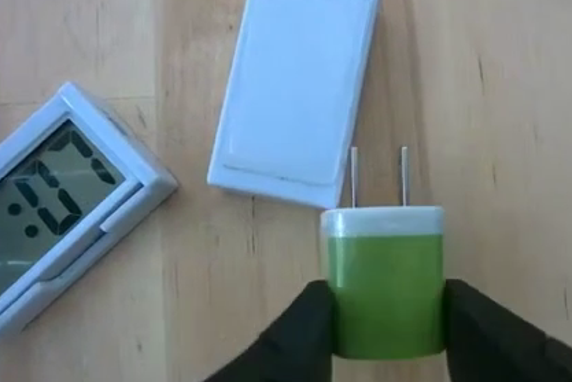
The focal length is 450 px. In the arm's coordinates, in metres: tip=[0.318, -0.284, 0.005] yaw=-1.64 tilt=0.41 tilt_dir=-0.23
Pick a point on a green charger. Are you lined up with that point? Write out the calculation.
Green charger: pixel (382, 241)
Going straight down, the gripper lands at: (392, 297)
Offset right in the image ≈ -0.004 m
Offset up in the image ≈ 0.014 m
Image right, in the arm's axes = (cos(yaw), sin(yaw)) = (cos(-1.64), sin(-1.64)) = (-0.069, -0.998)
Image up, in the arm's axes = (-sin(yaw), cos(yaw)) = (0.998, -0.069)
Move = offset right × image right + offset up × image up = -0.004 × (-0.069, -0.998) + 0.014 × (0.998, -0.069) = (0.014, 0.003) m
Goal = tip + move = (0.318, -0.284) + (0.014, 0.003) = (0.332, -0.281) m
Distance to move = √(0.014² + 0.003²) = 0.014 m
Lined up (within 0.02 m)? 0.014 < 0.02, so yes
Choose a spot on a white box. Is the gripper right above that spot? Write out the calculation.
White box: pixel (284, 135)
Going straight down, the gripper lands at: (392, 297)
Offset right in the image ≈ -0.027 m
Offset up in the image ≈ 0.040 m
Image right, in the arm's axes = (cos(yaw), sin(yaw)) = (cos(-1.64), sin(-1.64)) = (-0.069, -0.998)
Image up, in the arm's axes = (-sin(yaw), cos(yaw)) = (0.998, -0.069)
Move = offset right × image right + offset up × image up = -0.027 × (-0.069, -0.998) + 0.040 × (0.998, -0.069) = (0.042, 0.024) m
Goal = tip + move = (0.318, -0.284) + (0.042, 0.024) = (0.360, -0.260) m
Distance to move = √(0.042² + 0.024²) = 0.048 m
Lined up (within 0.02 m)? 0.048 ≥ 0.02, so no
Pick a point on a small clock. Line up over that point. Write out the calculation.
Small clock: pixel (70, 182)
Going straight down, the gripper lands at: (392, 297)
Offset right in the image ≈ -0.080 m
Offset up in the image ≈ 0.029 m
Image right, in the arm's axes = (cos(yaw), sin(yaw)) = (cos(-1.64), sin(-1.64)) = (-0.069, -0.998)
Image up, in the arm's axes = (-sin(yaw), cos(yaw)) = (0.998, -0.069)
Move = offset right × image right + offset up × image up = -0.080 × (-0.069, -0.998) + 0.029 × (0.998, -0.069) = (0.034, 0.078) m
Goal = tip + move = (0.318, -0.284) + (0.034, 0.078) = (0.352, -0.206) m
Distance to move = √(0.034² + 0.078²) = 0.085 m
Already lined up (within 0.02 m)? 0.085 ≥ 0.02, so no
